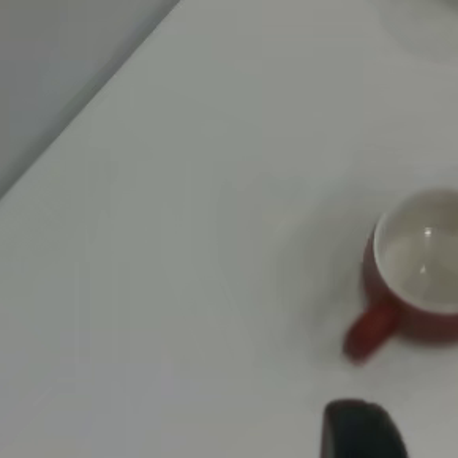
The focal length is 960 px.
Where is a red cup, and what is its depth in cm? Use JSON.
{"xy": [439, 253], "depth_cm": 62.8}
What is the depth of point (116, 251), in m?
0.709
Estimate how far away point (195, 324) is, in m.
0.681
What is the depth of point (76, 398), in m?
0.680
